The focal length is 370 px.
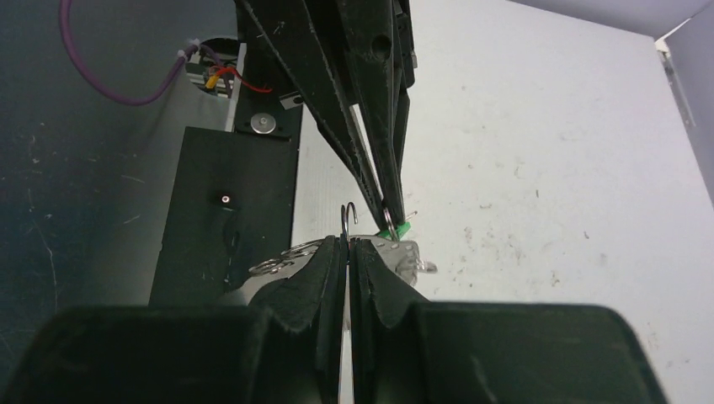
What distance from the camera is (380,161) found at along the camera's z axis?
16.0 cm

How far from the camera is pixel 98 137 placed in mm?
398

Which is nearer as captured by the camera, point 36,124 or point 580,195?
point 36,124

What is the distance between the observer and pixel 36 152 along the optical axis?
0.378 metres

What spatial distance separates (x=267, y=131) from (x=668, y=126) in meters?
0.718

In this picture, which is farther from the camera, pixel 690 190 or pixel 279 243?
pixel 690 190

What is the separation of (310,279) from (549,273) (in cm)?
47.9

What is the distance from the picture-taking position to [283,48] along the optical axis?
5.57 inches

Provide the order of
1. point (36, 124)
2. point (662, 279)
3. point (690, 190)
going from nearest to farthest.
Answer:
1. point (36, 124)
2. point (662, 279)
3. point (690, 190)

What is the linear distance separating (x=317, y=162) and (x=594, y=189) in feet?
1.410

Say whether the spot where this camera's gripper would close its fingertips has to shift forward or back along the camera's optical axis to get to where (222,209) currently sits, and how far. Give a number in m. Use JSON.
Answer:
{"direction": "forward", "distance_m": 0.253}

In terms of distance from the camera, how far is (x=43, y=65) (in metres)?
0.412

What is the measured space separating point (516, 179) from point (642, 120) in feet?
1.072

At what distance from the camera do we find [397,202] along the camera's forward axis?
0.167m

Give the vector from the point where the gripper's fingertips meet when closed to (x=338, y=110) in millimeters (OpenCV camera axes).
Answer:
(-4, -56, 4)

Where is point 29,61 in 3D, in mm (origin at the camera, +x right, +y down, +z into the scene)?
(-368, -159, 410)

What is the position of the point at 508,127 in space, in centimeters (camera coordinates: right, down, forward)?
(23.7, -11.4, 55.9)

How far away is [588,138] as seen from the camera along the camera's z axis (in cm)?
59.6

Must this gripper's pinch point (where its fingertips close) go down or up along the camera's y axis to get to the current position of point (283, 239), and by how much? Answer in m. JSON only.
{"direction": "down", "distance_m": 0.024}

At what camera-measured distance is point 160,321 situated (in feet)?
0.104

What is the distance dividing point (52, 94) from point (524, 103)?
2.102 feet

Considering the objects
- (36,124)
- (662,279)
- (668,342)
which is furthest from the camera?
(662,279)

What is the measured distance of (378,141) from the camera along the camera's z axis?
6.17 inches

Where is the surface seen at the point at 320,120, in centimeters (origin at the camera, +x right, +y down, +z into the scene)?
(-1.5, -3.5, 15.8)

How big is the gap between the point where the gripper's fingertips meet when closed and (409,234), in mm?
311

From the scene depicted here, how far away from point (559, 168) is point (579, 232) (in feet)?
0.333

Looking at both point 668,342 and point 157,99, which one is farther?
point 668,342
